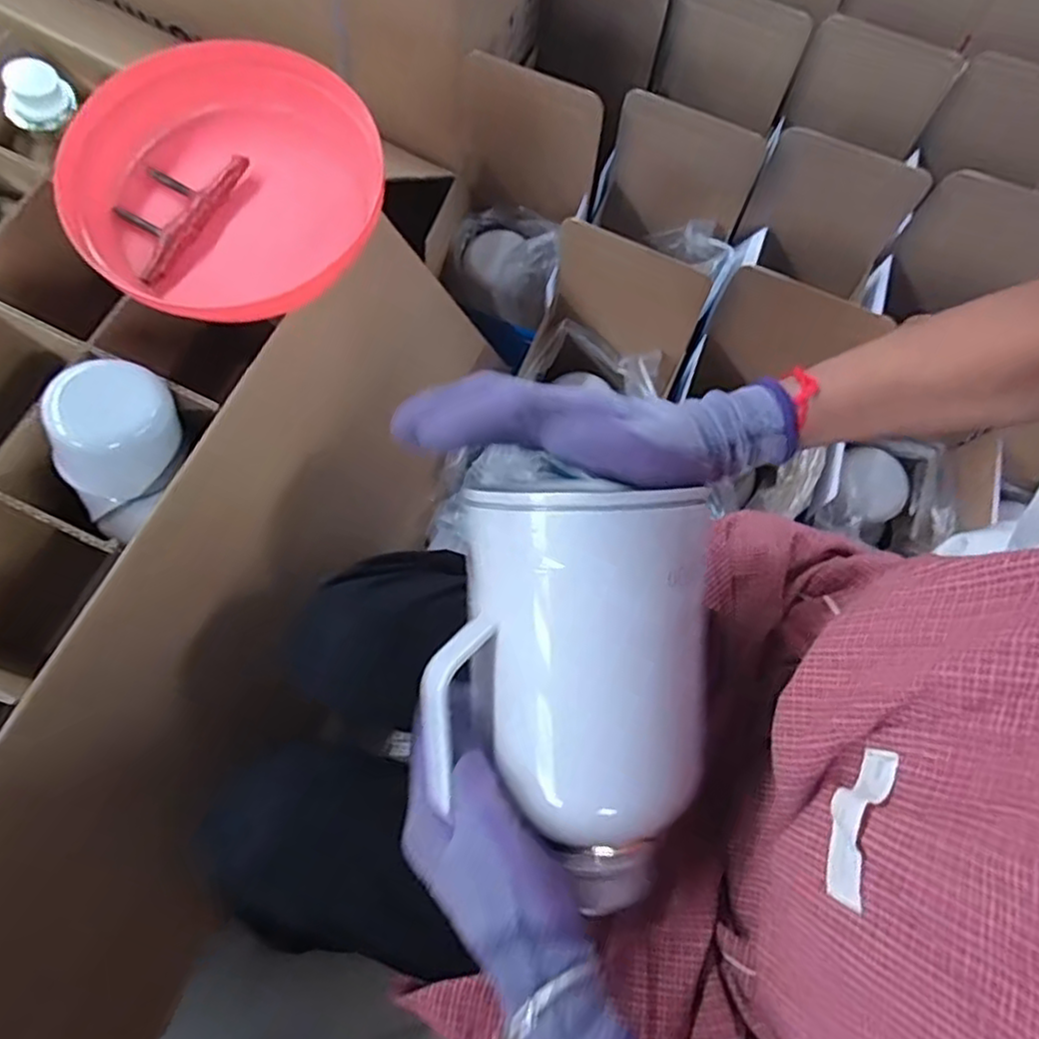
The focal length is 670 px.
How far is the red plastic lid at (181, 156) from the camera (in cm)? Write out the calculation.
Edge pixels: (51, 182), (383, 182)
Physical span ≈ 25.6 cm
Span in the image = 383 - 51 = 332 px
Depth = focal length * physical span / span in the image = 670 * 25.6 / 332 = 51.7 cm
